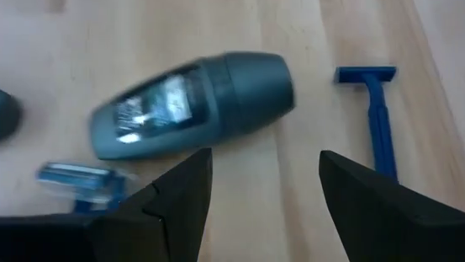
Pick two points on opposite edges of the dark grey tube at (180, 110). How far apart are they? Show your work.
Real span ≈ 10.6 cm
Edges: (91, 141), (290, 73)
Apparent span = √((290 − 91)² + (141 − 73)²) = 210 px
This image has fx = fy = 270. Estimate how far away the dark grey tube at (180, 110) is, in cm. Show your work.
Distance = focal length × real span ÷ apparent span = 270 × 10.6 ÷ 210 = 13.6 cm
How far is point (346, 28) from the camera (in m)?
0.19
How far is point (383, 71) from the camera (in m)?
0.17
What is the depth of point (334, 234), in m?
0.15
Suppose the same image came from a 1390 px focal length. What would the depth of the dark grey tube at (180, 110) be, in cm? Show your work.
Distance = focal length × real span ÷ apparent span = 1390 × 10.6 ÷ 210 = 70.2 cm
